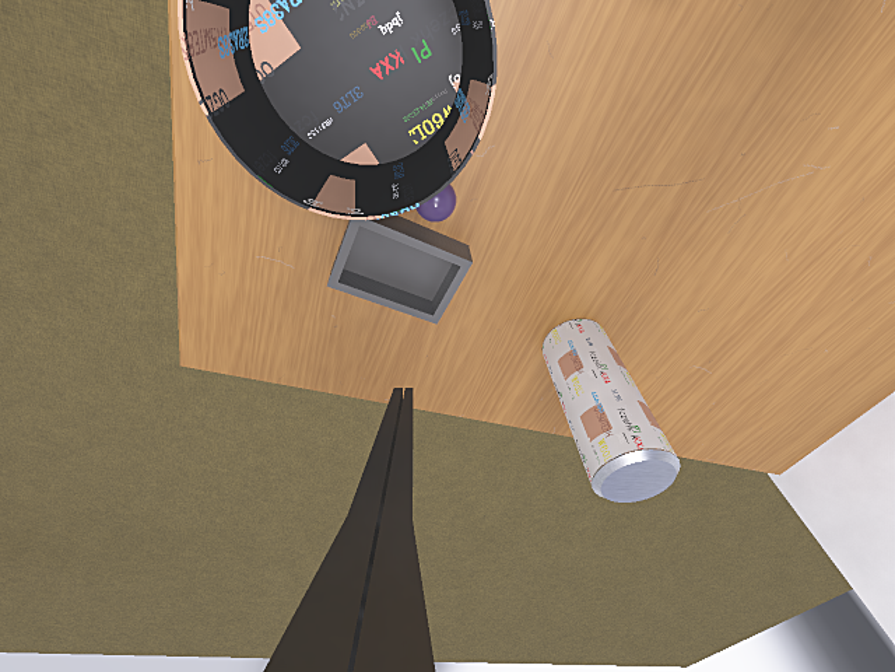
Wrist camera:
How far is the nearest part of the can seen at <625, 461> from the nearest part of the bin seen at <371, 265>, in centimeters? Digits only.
10

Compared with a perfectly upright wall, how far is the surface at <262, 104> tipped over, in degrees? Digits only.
9

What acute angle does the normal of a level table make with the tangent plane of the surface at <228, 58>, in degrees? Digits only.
7

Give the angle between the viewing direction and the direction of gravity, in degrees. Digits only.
39

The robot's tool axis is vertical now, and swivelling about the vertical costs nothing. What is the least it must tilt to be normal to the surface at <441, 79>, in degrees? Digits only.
0

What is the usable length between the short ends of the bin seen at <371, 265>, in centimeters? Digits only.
7

